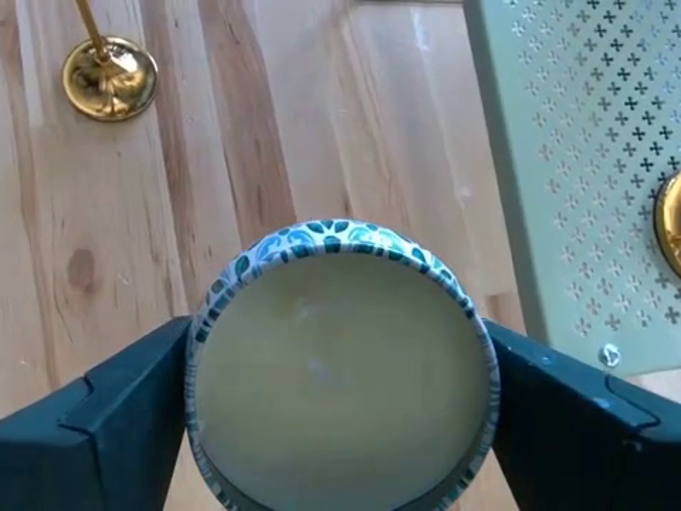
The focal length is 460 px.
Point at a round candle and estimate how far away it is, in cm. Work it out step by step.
Position in the image: (344, 369)
Opposite edges: (196, 381), (487, 381)
Size in pixels = 487 − 196 = 291 px
Physical size ≈ 5.3 cm
Depth = focal length × physical size ÷ size in pixels = 460 × 5.3 ÷ 291 = 8.4 cm
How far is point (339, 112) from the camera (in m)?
0.367
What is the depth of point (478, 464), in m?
0.084
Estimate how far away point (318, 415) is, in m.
0.086
